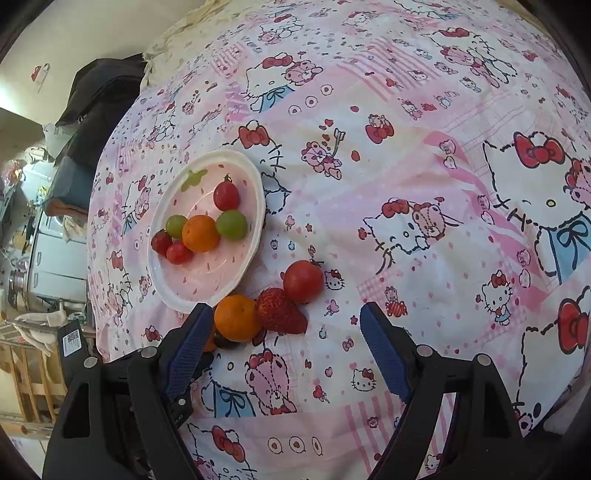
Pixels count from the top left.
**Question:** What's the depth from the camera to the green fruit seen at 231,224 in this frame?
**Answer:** Approximately 22.3 cm

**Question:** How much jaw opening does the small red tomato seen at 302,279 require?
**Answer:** Approximately 3.2 cm

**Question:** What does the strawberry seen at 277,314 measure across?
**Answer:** Approximately 4.3 cm

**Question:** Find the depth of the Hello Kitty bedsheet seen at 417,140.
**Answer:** Approximately 15.2 cm

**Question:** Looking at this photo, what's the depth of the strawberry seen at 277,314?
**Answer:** Approximately 17.0 cm

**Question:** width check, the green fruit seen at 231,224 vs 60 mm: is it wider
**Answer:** No

